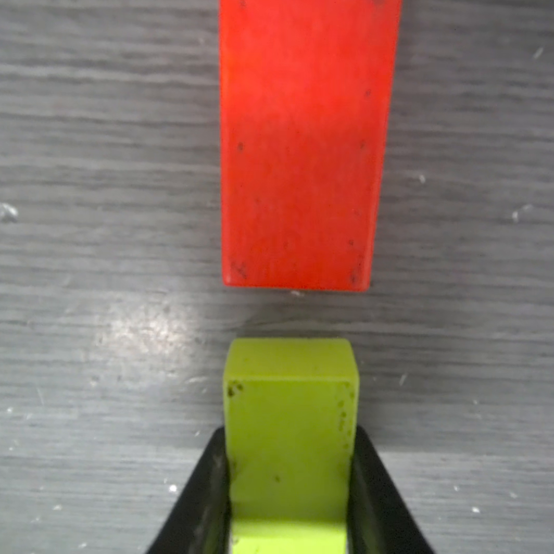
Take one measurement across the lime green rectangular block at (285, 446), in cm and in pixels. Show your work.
True span: about 2.8 cm
Endpoints: (226, 446), (352, 446)
Apparent span = 352 - 226 = 126 px
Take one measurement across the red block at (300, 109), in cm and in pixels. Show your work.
True span: about 2.7 cm
Endpoints: (221, 109), (388, 109)
Apparent span = 388 - 221 = 167 px
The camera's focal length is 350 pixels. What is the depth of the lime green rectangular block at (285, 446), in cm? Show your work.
Depth = focal length * true span / apparent span = 350 * 2.8 / 126 = 7.8 cm
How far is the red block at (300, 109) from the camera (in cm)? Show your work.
Depth = focal length * true span / apparent span = 350 * 2.7 / 167 = 5.7 cm
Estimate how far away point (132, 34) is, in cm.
6.9
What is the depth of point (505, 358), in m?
0.088
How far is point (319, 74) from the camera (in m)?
0.056
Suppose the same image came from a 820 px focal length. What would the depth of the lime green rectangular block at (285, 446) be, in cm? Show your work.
Depth = focal length * true span / apparent span = 820 * 2.8 / 126 = 18.2 cm
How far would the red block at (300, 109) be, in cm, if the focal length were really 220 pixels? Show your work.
Depth = focal length * true span / apparent span = 220 * 2.7 / 167 = 3.6 cm
